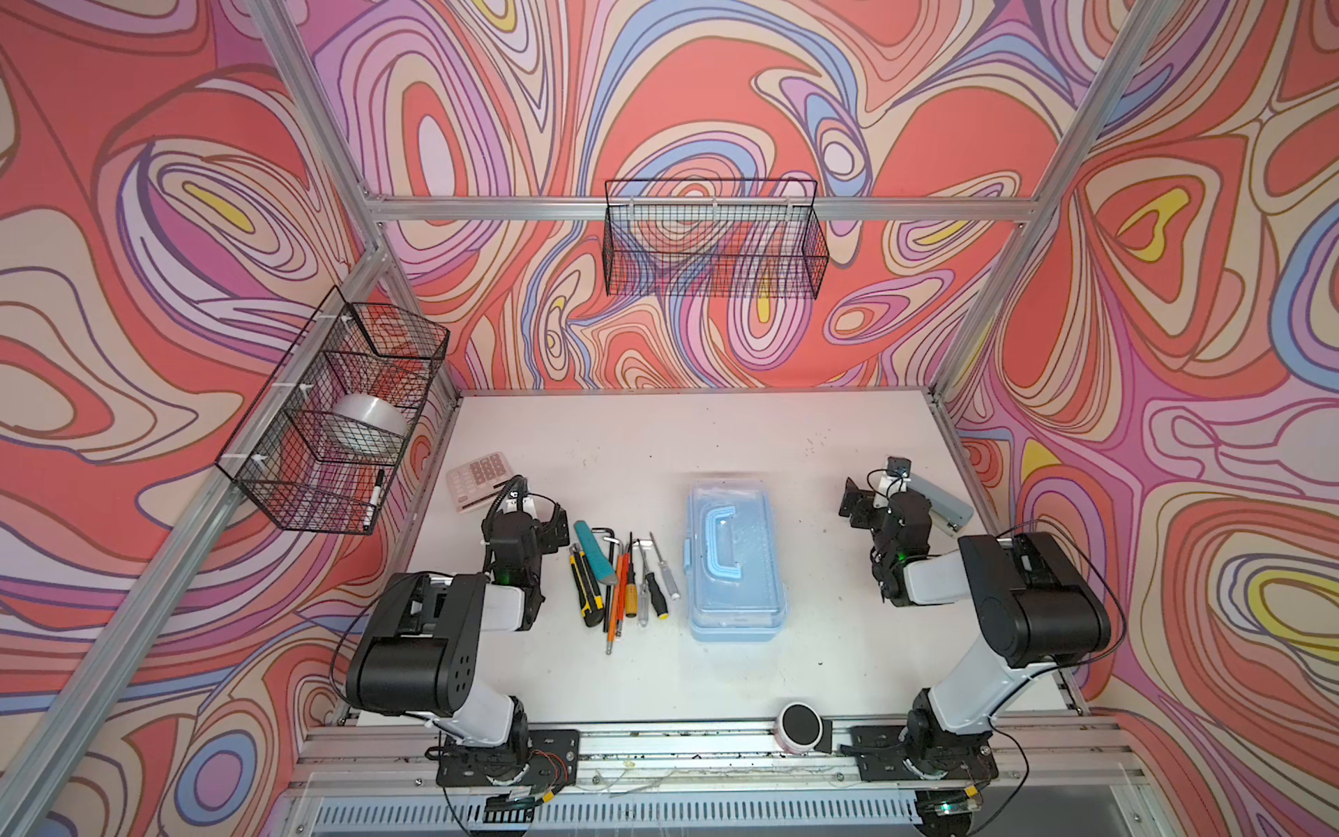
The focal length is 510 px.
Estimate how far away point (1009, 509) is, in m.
1.027
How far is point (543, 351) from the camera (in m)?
1.193
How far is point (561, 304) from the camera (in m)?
1.101
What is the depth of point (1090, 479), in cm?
82.0
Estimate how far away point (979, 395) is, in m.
1.133
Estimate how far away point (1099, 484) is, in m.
0.803
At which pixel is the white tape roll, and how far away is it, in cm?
(372, 429), 71.3 cm
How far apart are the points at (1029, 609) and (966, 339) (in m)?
0.833
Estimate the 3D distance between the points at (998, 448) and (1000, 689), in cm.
65.6
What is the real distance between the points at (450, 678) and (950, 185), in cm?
107.2
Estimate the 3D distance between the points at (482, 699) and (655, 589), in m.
0.372
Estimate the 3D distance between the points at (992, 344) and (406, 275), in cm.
122.3
